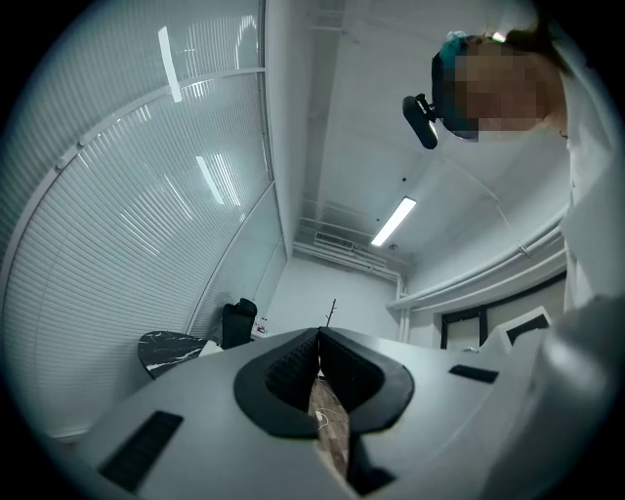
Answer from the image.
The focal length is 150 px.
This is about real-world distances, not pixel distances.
distance from point (303, 239) to point (311, 249) is roughly 0.33m
From the lens, point (346, 316) is about 3.11m away.
Seen from the camera, point (303, 239) lies at a depth of 3.56m.
The depth of point (311, 249) is 3.43m.
The z-distance from the camera to point (239, 235) is 1.29m.
Point (393, 296) lies at roughly 3.56m from the camera.
The z-distance from the camera to point (249, 220) is 1.38m.
Along the camera's viewing axis, point (264, 229) is 1.76m out.
